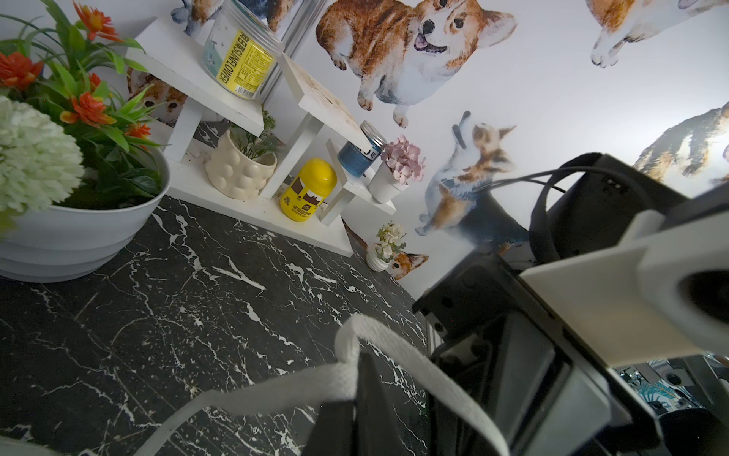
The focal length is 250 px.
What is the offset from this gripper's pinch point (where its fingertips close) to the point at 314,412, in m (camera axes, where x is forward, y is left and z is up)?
(0.228, 0.053, -0.176)

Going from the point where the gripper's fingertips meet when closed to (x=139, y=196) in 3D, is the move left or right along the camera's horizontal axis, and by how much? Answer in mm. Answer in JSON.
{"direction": "left", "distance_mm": 193}

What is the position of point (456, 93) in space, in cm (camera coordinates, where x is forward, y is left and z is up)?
(60.7, -23.9, 28.9)

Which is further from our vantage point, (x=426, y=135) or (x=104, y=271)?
(x=426, y=135)

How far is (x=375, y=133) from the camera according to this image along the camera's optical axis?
48.4cm

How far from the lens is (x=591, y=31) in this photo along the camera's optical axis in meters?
0.52

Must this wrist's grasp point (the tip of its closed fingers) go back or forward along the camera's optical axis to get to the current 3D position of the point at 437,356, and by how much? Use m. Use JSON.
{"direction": "forward", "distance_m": 0.060}

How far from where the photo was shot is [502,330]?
0.12m

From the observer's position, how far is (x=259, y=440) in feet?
0.87

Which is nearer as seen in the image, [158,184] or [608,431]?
[608,431]

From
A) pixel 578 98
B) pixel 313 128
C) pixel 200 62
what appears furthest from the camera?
pixel 578 98

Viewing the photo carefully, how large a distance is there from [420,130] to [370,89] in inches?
6.26

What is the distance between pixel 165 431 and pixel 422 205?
2.080ft

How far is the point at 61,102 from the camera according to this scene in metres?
0.18

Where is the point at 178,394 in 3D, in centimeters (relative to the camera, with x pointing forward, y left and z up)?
(24.5, 17.1, -15.5)

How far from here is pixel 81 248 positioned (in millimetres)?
204

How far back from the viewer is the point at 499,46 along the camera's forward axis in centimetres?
56.3

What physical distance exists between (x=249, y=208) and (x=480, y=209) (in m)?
0.57

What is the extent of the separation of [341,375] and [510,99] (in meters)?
0.70

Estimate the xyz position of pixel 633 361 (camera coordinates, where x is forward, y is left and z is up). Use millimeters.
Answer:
(113, -123, -58)

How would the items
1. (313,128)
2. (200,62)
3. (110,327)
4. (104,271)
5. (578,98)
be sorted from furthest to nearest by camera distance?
(578,98)
(313,128)
(200,62)
(104,271)
(110,327)

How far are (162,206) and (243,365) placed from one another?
0.24m

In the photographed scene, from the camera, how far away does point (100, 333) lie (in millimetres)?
234

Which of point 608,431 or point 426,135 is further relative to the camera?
point 426,135

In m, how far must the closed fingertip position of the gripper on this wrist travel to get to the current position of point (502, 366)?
0.06

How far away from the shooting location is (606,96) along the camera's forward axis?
1.794ft

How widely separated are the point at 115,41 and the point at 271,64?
198 millimetres
